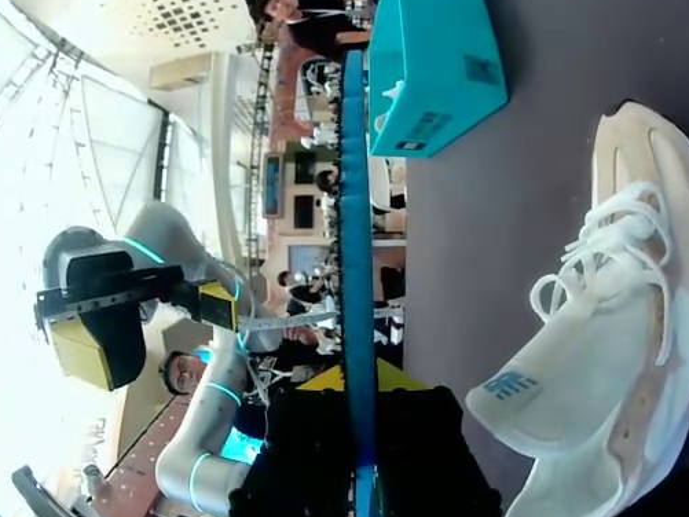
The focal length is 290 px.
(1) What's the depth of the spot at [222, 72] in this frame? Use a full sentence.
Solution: The camera sees the spot at [222, 72] at a depth of 5.89 meters.
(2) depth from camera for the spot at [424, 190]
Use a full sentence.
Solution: The spot at [424, 190] appears at a camera distance of 0.69 meters.
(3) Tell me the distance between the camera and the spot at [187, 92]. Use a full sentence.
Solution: Relative to the camera, the spot at [187, 92] sits at a depth of 6.19 meters.
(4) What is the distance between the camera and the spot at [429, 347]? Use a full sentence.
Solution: In camera coordinates, the spot at [429, 347] has a depth of 0.65 meters.
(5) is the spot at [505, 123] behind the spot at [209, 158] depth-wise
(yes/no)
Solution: No
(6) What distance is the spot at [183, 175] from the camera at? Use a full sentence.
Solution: From the lens, the spot at [183, 175] is about 7.19 meters away.
